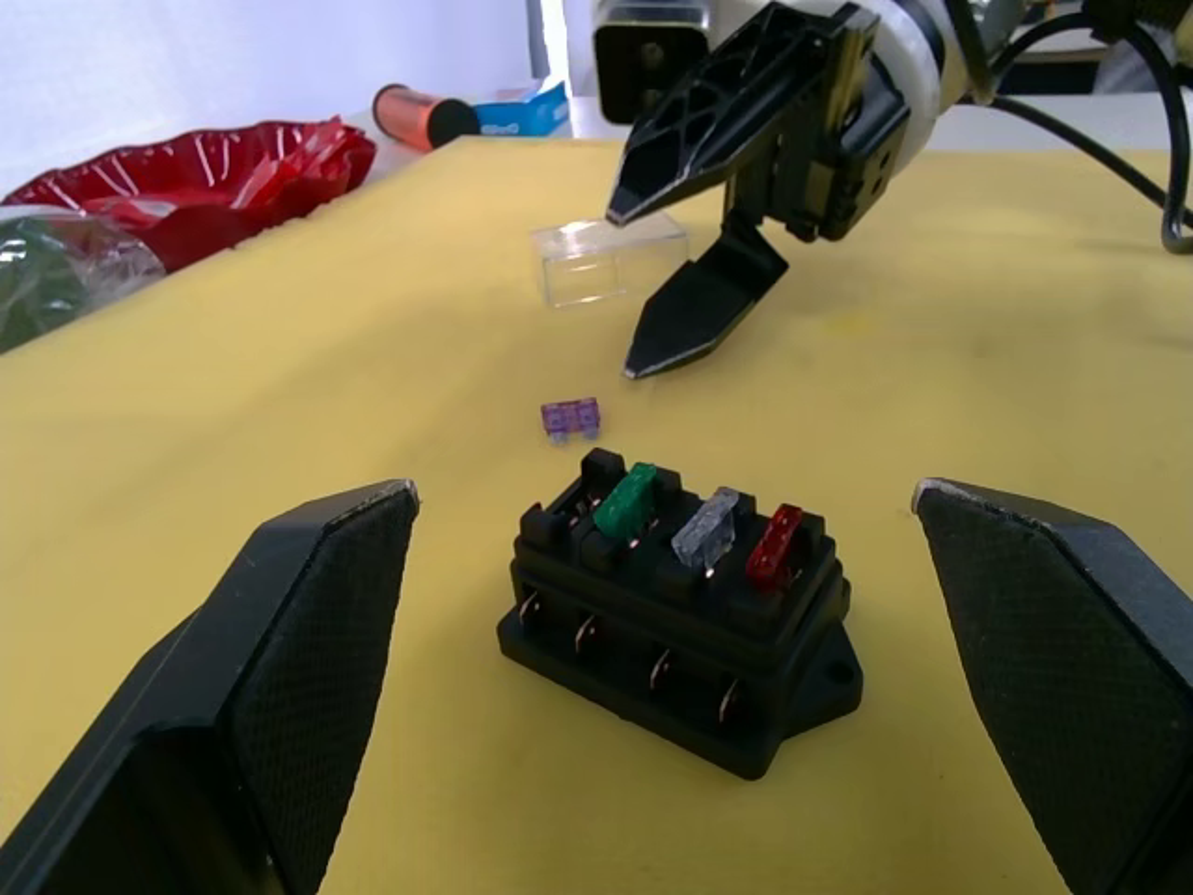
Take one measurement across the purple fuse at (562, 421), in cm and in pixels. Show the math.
True size ≈ 1.8 cm
Edge pixels: (543, 424), (599, 417)
Size in the image = √((599 − 543)² + (424 − 417)²) = 56 px
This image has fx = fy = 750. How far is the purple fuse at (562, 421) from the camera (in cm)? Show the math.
Distance from the camera = focal length × true size ÷ size in the image = 750 × 1.8 ÷ 56 = 24.1 cm
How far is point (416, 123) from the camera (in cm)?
63.2
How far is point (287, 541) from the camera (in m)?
0.075
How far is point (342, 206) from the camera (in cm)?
49.2
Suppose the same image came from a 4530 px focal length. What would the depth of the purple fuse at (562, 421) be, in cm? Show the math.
Distance from the camera = focal length × true size ÷ size in the image = 4530 × 1.8 ÷ 56 = 145.6 cm
